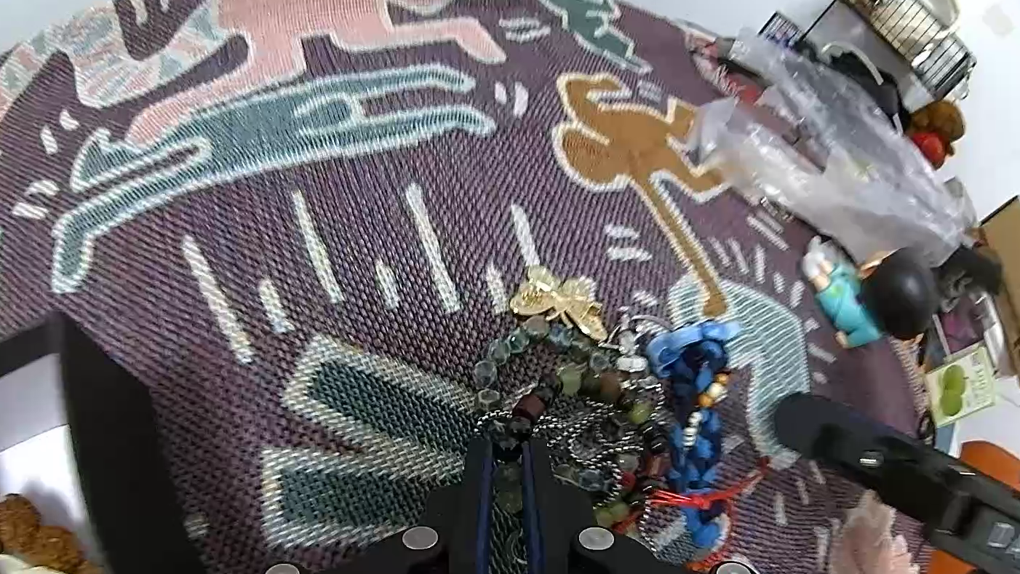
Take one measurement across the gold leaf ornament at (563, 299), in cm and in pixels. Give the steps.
Physical size: about 3.5 cm
Endpoints: (519, 285), (600, 312)
Size in the image = sqrt((600 - 519)^2 + (312 - 285)^2) = 85 px
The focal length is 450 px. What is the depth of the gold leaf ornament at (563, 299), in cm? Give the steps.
Depth = focal length * physical size / size in the image = 450 * 3.5 / 85 = 18.5 cm
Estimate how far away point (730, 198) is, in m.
0.268
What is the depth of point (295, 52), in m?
0.196
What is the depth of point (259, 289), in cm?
14.1
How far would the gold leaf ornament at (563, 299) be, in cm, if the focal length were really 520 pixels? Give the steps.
Depth = focal length * physical size / size in the image = 520 * 3.5 / 85 = 21.4 cm
